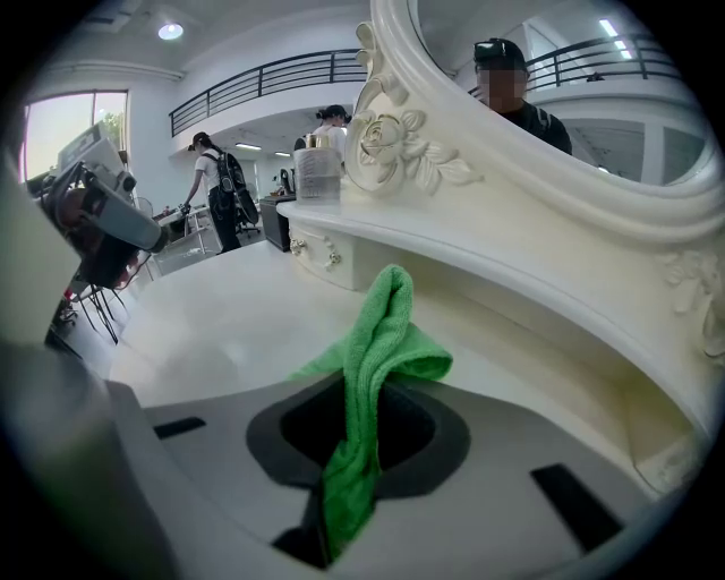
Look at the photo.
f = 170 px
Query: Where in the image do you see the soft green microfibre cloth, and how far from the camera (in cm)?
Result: (380, 341), 9.3 cm
